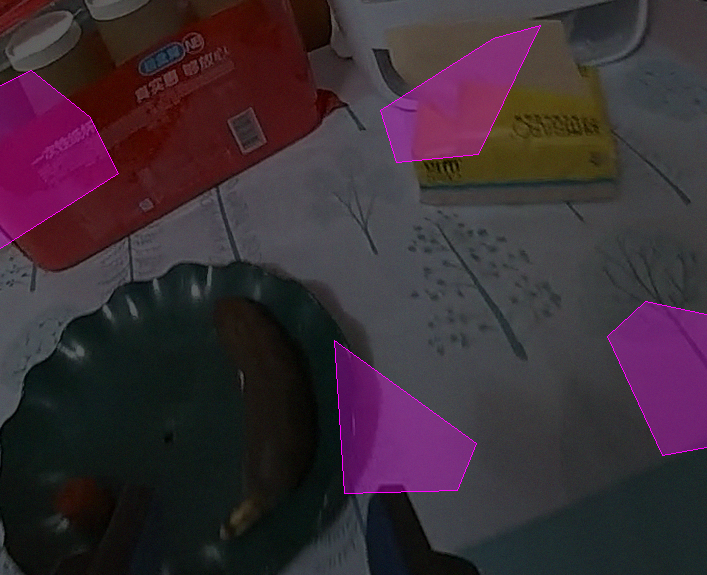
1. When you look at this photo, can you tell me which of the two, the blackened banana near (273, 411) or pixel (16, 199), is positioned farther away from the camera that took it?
Pixel (16, 199).
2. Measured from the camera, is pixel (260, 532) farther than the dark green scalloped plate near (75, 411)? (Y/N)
N.
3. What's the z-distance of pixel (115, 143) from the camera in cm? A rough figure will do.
44 cm.
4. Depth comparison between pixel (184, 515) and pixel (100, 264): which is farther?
Pixel (100, 264).
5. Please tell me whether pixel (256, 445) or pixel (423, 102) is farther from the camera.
Pixel (423, 102).
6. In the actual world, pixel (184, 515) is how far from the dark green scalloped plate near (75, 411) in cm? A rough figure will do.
12 cm.
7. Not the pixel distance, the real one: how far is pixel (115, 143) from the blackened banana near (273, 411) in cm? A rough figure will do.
25 cm.
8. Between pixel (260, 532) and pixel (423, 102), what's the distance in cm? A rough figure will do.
30 cm.
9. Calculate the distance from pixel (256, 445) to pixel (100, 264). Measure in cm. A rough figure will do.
26 cm.
